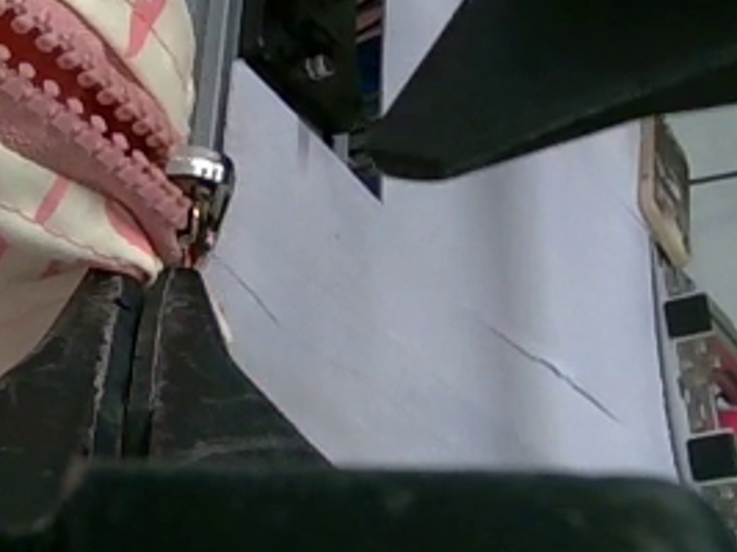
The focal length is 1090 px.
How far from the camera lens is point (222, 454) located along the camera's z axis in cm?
8.4

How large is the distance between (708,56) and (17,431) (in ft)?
0.467

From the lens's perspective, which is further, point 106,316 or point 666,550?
point 106,316

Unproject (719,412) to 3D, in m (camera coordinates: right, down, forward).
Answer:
(0.252, 0.097, 0.855)

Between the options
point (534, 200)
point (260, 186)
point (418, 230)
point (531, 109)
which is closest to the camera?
point (531, 109)

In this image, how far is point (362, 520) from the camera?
1.36 inches

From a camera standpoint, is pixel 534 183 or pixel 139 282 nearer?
pixel 139 282

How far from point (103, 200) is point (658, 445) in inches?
26.12

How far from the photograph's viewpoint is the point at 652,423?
75.2cm

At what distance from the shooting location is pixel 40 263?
133mm

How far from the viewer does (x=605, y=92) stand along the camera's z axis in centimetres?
18.5

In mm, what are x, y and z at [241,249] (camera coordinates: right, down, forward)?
(-45, -9, 384)

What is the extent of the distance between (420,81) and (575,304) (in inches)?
20.15

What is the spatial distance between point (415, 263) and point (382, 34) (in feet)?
0.407

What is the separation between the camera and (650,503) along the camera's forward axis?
3.7 cm

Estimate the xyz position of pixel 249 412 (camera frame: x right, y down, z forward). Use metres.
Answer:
(-0.010, 0.012, 0.094)

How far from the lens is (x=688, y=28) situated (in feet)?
0.636

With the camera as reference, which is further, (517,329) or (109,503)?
(517,329)

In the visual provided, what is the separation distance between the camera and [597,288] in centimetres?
73.1

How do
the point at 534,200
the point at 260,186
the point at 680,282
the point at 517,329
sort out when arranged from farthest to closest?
1. the point at 680,282
2. the point at 534,200
3. the point at 517,329
4. the point at 260,186

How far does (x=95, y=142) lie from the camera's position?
130 mm
